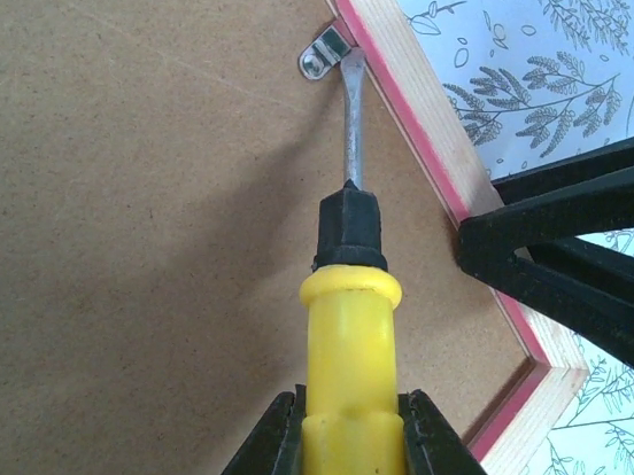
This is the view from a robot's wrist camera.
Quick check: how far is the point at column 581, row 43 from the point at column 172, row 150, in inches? 6.9 inches.
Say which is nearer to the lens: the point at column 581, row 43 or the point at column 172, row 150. The point at column 172, row 150.
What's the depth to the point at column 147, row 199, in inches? 4.2 inches.
